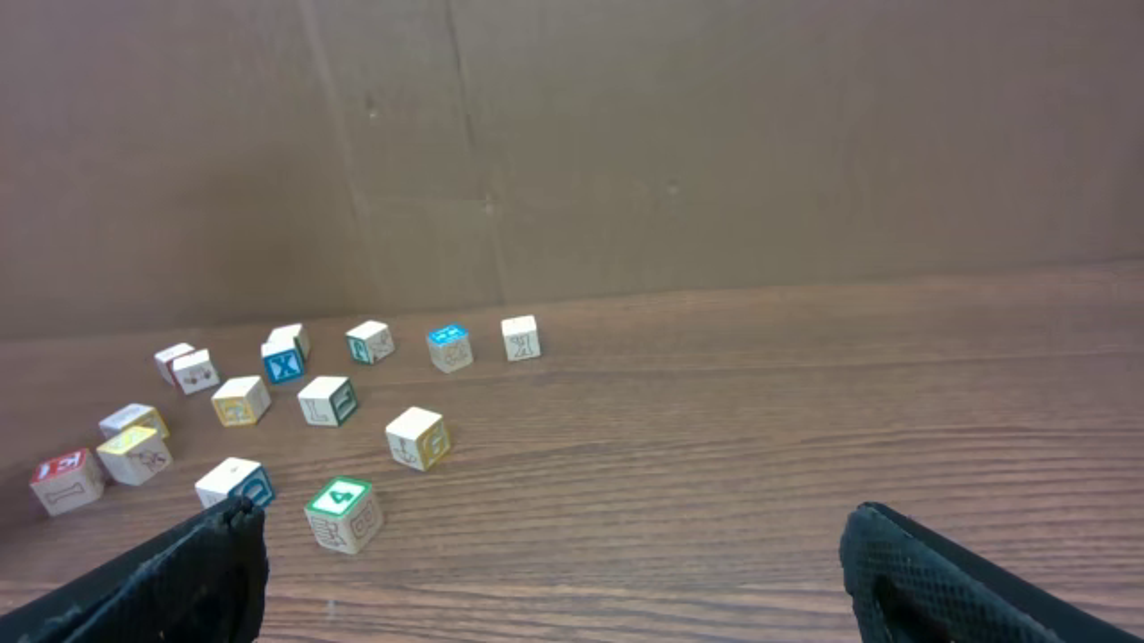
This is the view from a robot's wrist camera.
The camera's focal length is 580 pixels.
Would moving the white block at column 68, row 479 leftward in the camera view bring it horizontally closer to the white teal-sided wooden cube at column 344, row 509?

No

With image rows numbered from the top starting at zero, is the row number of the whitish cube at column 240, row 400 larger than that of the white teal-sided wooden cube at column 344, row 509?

No

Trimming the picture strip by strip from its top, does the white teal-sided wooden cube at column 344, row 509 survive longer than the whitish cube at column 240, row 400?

Yes

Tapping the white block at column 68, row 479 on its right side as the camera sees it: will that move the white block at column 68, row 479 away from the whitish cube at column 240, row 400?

Yes

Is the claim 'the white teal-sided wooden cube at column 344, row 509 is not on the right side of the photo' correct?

Yes

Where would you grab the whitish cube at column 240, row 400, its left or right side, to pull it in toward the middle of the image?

Right

